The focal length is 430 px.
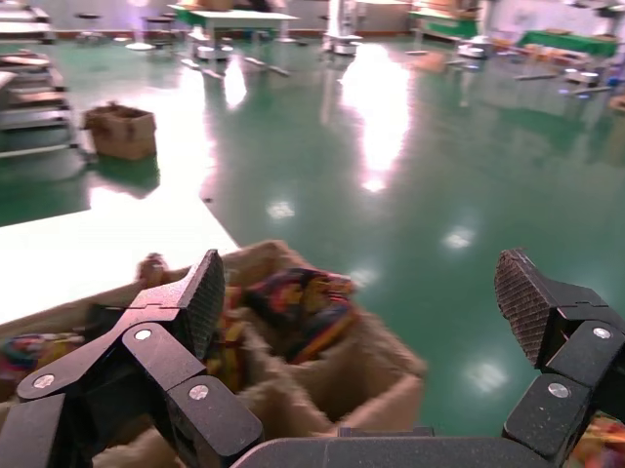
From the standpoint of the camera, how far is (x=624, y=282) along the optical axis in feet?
6.840

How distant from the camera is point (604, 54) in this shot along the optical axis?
207.46 inches

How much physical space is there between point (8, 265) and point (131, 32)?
5492mm

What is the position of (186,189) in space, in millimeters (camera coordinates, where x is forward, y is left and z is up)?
(2570, 749, 264)

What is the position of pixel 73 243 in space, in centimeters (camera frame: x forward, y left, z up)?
(93.2, 51.1, -2.0)

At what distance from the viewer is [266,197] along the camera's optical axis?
2554mm

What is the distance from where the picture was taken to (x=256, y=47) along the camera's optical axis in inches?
230.73

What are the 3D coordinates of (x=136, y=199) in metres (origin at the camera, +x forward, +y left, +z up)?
(2.420, 0.982, 0.193)

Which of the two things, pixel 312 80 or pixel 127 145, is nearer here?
pixel 127 145

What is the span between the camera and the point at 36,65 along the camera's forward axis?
2502 millimetres

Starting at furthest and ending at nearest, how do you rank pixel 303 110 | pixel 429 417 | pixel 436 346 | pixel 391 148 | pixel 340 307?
pixel 303 110 > pixel 391 148 > pixel 436 346 > pixel 429 417 > pixel 340 307

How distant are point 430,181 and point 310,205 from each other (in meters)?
0.925

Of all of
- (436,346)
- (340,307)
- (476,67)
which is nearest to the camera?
(340,307)

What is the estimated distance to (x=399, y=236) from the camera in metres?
2.302

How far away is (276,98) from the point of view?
13.664 ft

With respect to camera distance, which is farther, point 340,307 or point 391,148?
point 391,148

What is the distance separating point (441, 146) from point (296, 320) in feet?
10.816

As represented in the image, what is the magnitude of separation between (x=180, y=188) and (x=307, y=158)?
93.1 centimetres

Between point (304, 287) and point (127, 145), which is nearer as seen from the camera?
point (304, 287)

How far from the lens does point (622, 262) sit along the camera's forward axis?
7.307 feet

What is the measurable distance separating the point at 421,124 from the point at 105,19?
408.4 centimetres

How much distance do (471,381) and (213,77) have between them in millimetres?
4172

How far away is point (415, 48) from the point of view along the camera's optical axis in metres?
6.920
